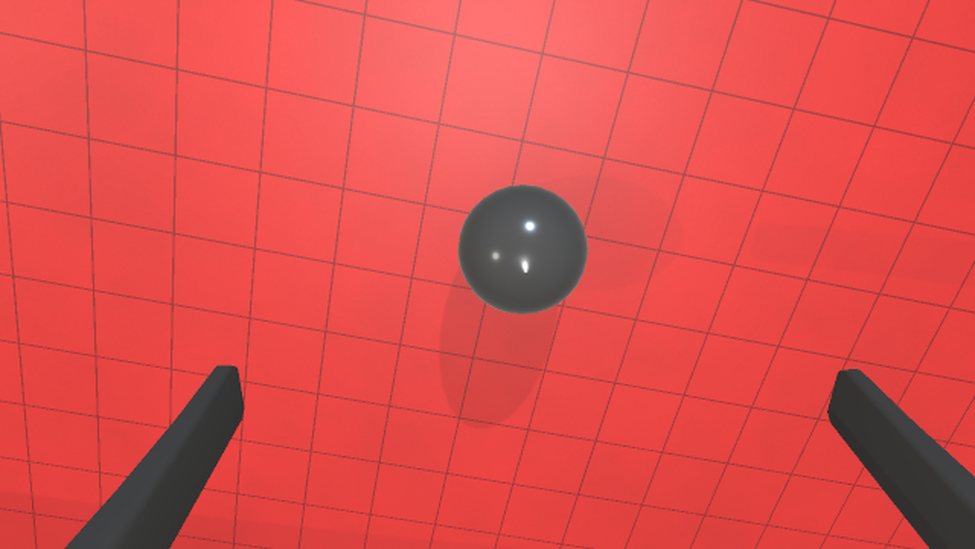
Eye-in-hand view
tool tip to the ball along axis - 7.2 centimeters
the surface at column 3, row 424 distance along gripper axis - 10.9 centimeters
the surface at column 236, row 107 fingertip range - 14.4 centimeters
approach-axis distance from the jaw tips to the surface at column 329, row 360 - 10.9 centimeters
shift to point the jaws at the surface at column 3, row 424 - Left 19.4 centimeters; down 8.9 centimeters
